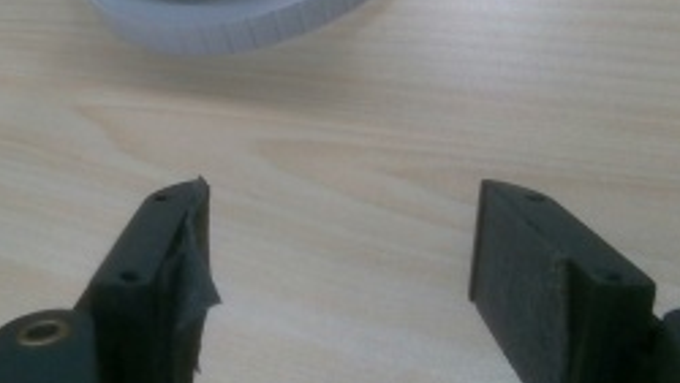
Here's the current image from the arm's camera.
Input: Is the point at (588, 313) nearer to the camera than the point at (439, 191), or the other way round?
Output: The point at (588, 313)
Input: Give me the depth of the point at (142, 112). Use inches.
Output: 8.9 inches
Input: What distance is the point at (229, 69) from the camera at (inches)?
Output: 9.1 inches
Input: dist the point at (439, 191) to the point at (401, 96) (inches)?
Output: 1.7 inches
